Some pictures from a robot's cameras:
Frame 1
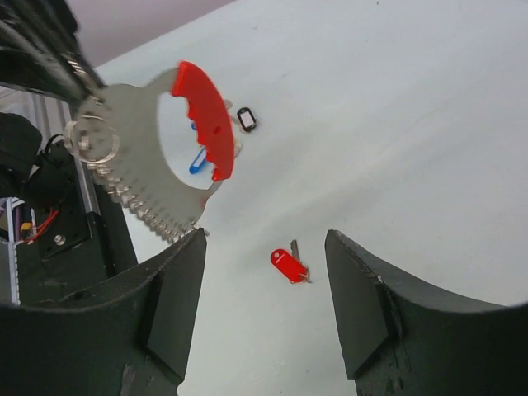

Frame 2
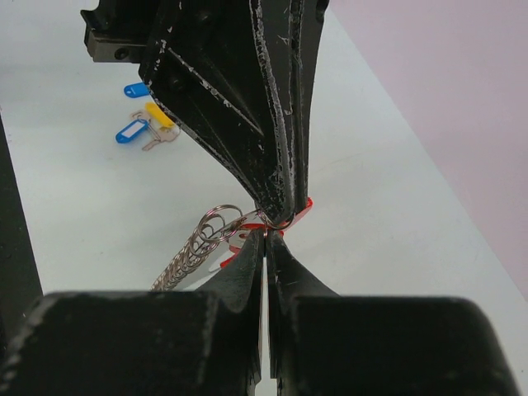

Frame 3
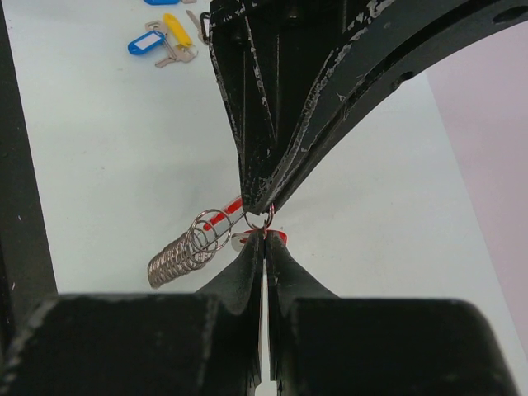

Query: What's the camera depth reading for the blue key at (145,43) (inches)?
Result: It's 14.7 inches away.
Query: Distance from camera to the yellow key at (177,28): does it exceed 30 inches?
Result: No
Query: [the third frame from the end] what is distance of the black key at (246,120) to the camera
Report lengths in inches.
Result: Roughly 19.0 inches.
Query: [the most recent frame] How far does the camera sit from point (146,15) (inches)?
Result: Maybe 15.4 inches.
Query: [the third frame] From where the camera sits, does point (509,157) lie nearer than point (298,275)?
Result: No
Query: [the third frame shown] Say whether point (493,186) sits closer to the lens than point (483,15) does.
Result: No
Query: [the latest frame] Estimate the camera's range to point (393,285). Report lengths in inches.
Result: Roughly 18.7 inches.
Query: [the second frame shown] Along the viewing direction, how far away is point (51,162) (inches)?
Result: 14.3 inches from the camera.
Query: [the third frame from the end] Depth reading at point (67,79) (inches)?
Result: Approximately 5.8 inches.
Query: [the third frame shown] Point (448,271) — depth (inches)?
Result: 21.2 inches or so.
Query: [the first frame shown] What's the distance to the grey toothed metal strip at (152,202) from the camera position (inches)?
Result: It's about 7.3 inches away.
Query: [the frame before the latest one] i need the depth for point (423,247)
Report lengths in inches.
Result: Estimated at 20.9 inches.
